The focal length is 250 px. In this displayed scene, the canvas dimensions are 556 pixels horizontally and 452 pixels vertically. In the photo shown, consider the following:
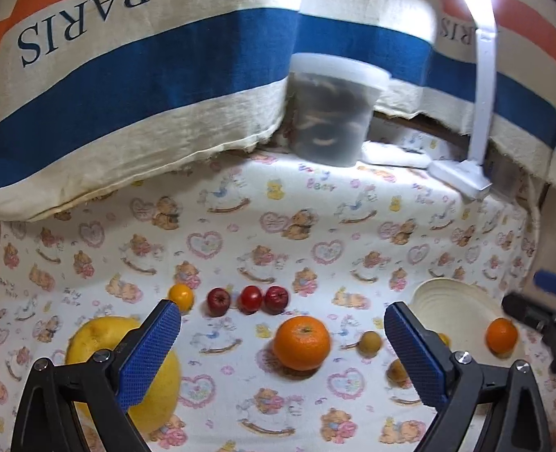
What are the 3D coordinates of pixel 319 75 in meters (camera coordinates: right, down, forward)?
(0.036, -0.135, 0.195)

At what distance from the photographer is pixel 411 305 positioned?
0.24 metres

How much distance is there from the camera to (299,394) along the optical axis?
0.581 feet

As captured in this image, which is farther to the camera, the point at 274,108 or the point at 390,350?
the point at 390,350

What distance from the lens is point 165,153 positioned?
0.17 metres

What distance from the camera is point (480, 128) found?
258 mm

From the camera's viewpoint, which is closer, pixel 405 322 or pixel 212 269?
pixel 405 322

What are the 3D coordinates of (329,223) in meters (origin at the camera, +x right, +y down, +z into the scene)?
(0.053, -0.002, 0.256)

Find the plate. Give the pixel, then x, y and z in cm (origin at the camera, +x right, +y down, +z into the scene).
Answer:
(452,297), at (24.9, 10.1, 28.6)

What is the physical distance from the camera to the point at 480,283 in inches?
12.71

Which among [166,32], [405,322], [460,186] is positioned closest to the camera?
[405,322]

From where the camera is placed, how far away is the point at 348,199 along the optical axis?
0.795 ft

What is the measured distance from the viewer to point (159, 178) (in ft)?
0.69

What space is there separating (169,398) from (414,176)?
32.5 cm

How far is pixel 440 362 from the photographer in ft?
0.20

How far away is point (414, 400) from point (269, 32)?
1.098 feet

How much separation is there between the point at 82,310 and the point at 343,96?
34.5 cm

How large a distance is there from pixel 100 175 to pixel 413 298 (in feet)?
1.11
